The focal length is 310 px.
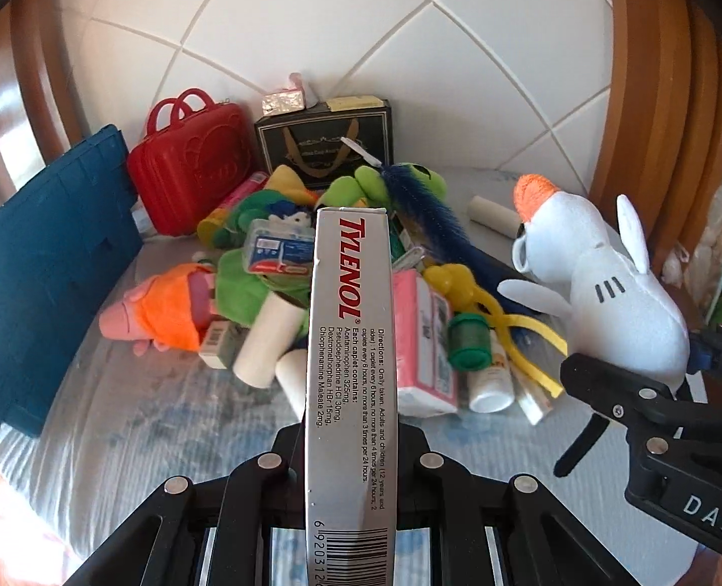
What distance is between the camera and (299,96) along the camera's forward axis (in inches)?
20.44

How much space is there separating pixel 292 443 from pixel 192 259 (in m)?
0.53

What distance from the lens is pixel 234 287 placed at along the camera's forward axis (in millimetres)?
329

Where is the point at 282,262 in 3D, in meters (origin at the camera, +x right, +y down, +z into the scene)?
(-0.088, -0.035, 0.340)

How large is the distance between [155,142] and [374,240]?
0.56 m

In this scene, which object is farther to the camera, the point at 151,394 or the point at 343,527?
the point at 151,394

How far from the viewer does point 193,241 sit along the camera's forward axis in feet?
1.83

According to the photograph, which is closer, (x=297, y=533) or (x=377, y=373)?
(x=377, y=373)

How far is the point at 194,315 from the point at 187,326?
0.02 metres

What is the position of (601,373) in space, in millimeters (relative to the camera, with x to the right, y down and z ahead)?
(96, 29, 92)

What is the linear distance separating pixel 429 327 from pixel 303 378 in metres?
0.13

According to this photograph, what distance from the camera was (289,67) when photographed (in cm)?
56.1

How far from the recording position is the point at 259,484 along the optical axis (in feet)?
0.21

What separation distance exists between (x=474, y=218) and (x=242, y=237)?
0.39 meters

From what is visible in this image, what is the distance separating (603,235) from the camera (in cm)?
11.6

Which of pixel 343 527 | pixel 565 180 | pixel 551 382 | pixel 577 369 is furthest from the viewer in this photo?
pixel 565 180

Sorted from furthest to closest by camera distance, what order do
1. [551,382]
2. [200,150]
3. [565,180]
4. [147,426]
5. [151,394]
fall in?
[565,180] → [200,150] → [151,394] → [147,426] → [551,382]

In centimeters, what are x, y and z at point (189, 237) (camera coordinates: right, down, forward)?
(-35.8, -12.3, 57.2)

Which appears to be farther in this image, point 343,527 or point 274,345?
point 274,345

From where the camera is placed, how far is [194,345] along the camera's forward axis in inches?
13.30

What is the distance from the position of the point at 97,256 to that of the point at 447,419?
60.9 cm

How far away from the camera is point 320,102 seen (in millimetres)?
589

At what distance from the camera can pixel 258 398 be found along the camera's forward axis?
314mm
